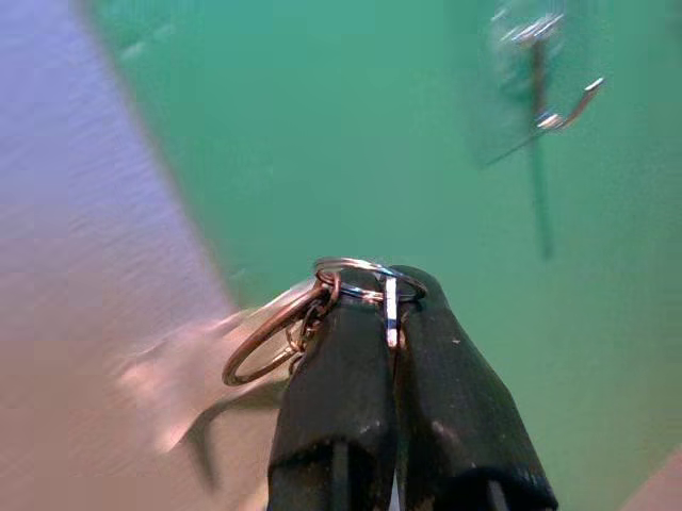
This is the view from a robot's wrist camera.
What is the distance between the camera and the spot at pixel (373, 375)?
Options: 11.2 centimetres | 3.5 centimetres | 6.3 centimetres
6.3 centimetres
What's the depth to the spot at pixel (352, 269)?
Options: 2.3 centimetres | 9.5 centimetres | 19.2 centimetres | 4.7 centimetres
9.5 centimetres
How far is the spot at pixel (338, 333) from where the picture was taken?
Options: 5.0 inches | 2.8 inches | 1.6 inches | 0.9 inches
2.8 inches
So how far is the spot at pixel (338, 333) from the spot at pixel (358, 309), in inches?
0.3 inches.
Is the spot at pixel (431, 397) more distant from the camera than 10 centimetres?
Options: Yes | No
No
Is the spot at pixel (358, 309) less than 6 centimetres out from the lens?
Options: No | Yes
No
